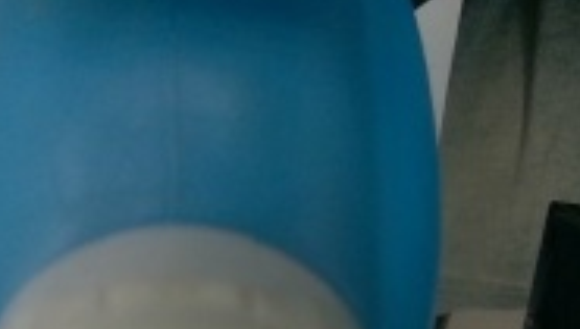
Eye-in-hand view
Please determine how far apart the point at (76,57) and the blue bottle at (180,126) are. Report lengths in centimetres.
1.4 centimetres
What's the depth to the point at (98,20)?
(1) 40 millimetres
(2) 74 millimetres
(2)
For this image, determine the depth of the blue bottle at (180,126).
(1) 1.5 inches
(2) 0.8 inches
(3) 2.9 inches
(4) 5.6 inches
(3)
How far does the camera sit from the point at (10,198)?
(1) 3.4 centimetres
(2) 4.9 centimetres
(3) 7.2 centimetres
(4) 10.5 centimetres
(3)
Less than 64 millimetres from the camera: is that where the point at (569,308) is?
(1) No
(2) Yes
(1)
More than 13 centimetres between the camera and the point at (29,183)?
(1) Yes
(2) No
(2)
